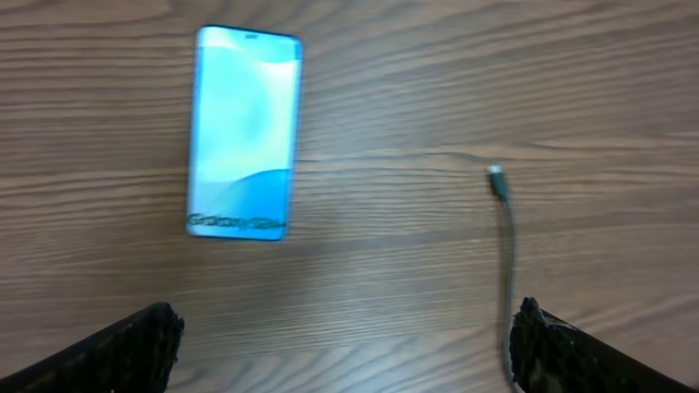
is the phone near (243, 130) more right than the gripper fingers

no

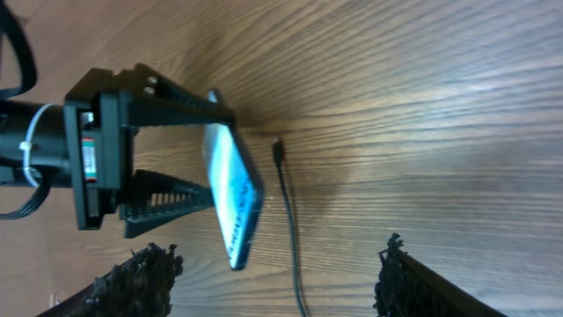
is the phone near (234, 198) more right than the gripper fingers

no

